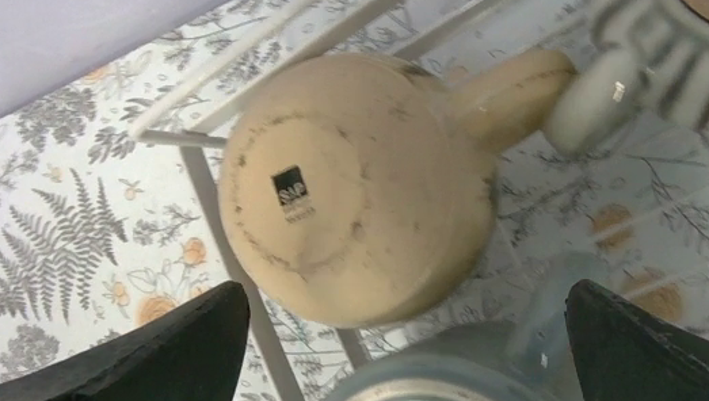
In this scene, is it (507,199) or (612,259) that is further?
(507,199)

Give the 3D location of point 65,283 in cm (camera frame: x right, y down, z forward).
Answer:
(-20.6, 6.0, 43.9)

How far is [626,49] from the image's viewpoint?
0.163 meters

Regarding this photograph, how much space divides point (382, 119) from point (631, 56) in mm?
75

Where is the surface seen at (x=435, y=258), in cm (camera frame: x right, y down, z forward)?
(2.6, 1.8, 18.5)

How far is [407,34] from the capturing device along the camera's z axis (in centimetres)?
31.1

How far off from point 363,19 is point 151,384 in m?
0.156

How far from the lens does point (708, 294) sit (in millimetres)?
247

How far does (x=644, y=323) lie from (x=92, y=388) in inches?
3.59

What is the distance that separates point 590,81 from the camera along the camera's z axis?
0.567 feet

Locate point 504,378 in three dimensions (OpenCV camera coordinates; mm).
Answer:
(42, 50, 159)

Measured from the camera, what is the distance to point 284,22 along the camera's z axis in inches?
13.68

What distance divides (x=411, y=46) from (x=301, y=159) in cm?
14.3

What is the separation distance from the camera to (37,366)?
456 millimetres

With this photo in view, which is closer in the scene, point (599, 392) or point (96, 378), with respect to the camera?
point (96, 378)

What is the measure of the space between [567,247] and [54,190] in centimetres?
35.9

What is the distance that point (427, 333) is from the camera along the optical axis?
31.1cm

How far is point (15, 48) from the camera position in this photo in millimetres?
384

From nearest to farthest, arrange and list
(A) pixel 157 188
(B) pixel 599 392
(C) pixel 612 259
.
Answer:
(B) pixel 599 392 < (C) pixel 612 259 < (A) pixel 157 188

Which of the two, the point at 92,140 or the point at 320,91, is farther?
the point at 92,140

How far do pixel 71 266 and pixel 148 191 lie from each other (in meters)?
0.092

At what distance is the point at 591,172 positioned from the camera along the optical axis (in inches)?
10.65

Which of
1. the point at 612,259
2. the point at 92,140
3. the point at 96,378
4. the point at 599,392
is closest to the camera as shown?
the point at 96,378
